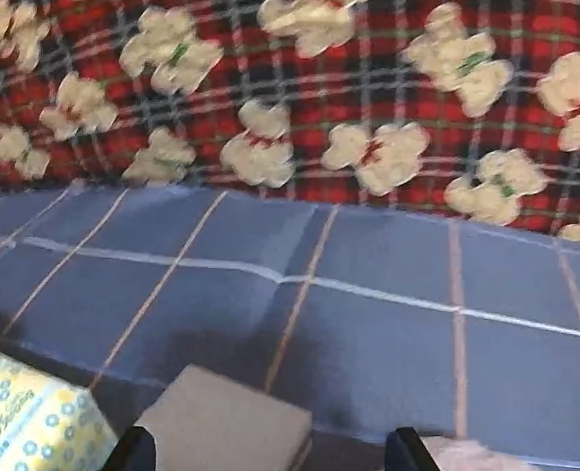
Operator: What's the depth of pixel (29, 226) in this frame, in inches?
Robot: 13.0
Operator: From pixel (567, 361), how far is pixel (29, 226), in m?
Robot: 0.417
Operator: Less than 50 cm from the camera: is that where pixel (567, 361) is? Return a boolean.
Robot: true
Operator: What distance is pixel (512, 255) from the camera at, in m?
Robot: 0.272
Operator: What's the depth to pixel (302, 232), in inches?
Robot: 11.6
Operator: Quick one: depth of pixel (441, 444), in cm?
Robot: 12.4
